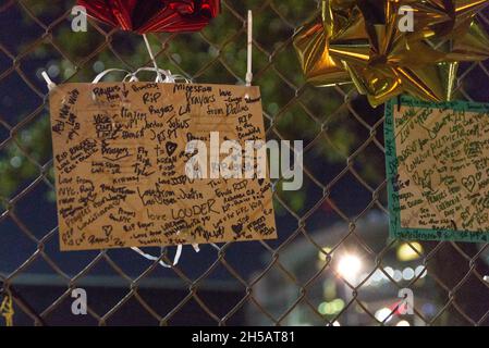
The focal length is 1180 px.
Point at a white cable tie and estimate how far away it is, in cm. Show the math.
Location: (249, 50)
Edge pixels: (248, 86), (251, 10)
Size in pixels = sqrt((251 - 248)**2 + (86 - 10)**2) = 76 px
Real size ~ 10.0 cm
Depth = focal length * real size / size in pixels = 1180 * 10.0 / 76 = 155.3 cm
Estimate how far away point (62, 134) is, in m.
1.48
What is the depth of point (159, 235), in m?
1.51
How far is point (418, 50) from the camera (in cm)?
163.3
